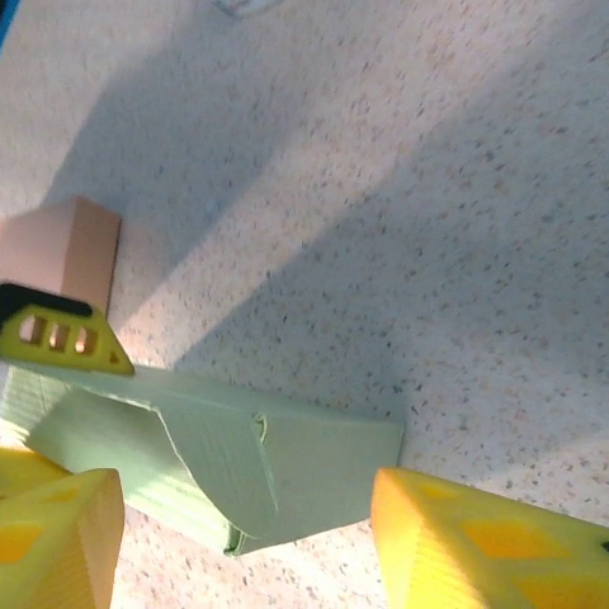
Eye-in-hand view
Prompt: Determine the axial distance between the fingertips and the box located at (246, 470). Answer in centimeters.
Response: Roughly 3.3 cm ahead of the tips.

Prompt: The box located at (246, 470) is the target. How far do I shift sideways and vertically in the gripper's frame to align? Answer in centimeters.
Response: Move 0.1 cm to the right and 2.6 cm down.

